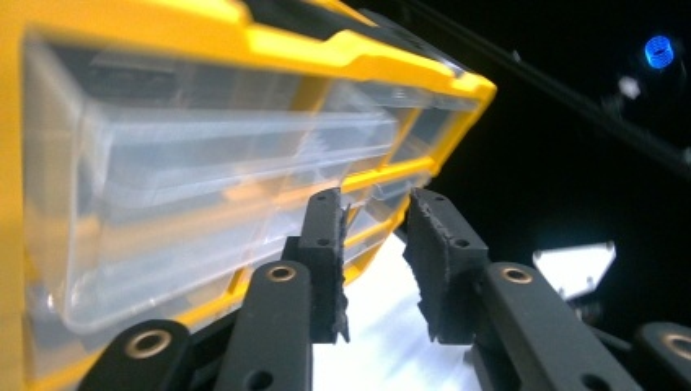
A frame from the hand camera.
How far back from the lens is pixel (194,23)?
around 83 mm
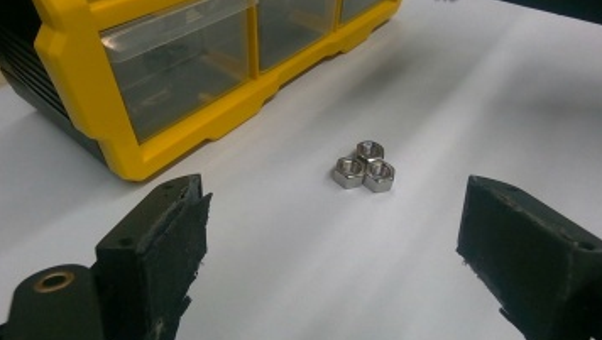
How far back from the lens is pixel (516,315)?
around 80 mm
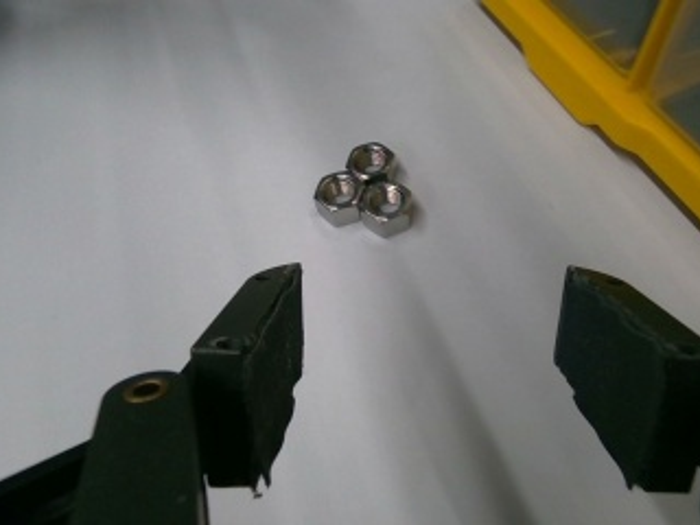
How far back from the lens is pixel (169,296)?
around 210 mm
